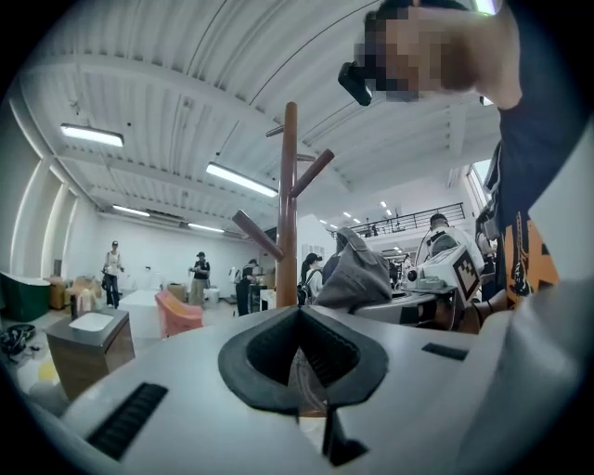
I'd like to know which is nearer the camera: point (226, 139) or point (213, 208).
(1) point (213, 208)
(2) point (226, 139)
(2)
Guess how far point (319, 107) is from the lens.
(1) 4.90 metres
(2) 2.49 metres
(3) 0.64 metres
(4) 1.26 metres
(4)
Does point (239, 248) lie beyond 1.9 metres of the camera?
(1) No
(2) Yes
(2)
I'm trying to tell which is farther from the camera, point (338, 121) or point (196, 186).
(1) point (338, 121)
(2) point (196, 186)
(2)
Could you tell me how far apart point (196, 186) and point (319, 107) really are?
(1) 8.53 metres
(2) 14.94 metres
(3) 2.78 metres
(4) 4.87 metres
(3)
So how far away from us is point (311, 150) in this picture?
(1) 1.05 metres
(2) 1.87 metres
(2)
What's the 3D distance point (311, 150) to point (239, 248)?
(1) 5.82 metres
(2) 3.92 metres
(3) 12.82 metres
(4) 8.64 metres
(2)
